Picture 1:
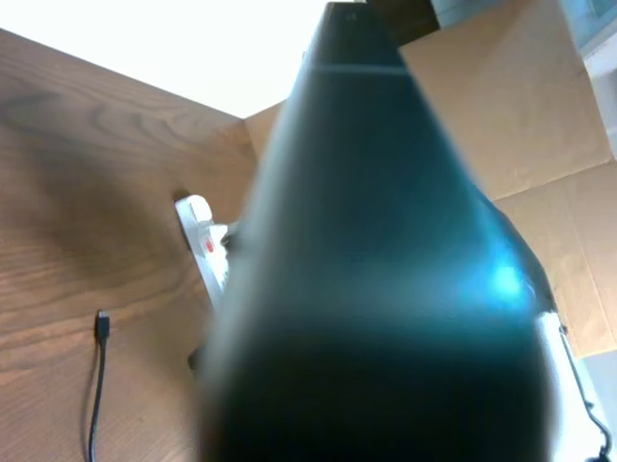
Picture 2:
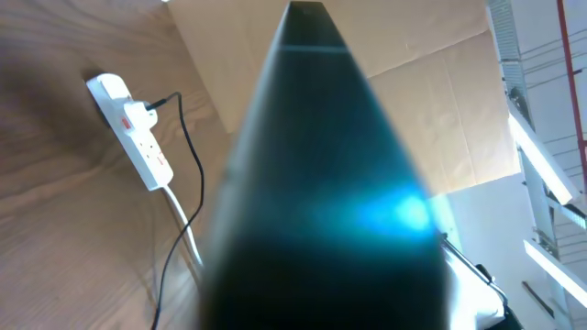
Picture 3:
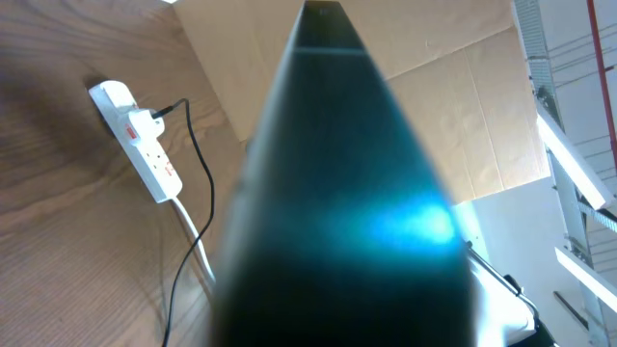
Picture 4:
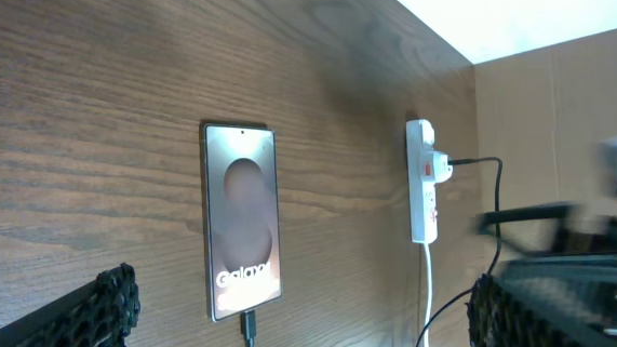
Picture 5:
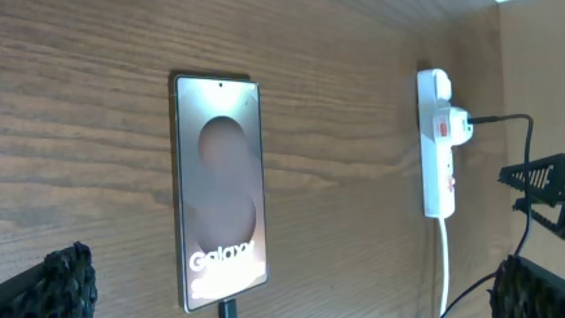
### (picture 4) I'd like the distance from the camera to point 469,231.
0.83 m

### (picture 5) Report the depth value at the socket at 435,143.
0.56 m

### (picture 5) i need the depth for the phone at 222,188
0.31 m

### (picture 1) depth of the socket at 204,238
0.64 m

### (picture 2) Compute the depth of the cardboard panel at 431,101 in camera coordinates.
0.81 m

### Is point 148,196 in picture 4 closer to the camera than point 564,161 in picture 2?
yes

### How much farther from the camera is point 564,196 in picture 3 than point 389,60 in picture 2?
2.33 m

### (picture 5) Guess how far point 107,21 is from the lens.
0.26 m

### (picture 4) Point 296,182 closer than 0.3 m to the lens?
no

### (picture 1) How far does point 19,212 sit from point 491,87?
0.89 m

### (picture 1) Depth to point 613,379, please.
3.02 m

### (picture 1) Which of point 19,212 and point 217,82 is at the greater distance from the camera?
point 217,82

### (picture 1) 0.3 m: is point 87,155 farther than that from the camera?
yes

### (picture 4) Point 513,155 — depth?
0.87 m

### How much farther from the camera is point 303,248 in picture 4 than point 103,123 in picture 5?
0.12 m

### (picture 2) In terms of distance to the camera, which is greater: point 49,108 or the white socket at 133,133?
the white socket at 133,133

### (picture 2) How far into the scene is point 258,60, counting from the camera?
0.85 m

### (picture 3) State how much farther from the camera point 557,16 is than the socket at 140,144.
1.96 m

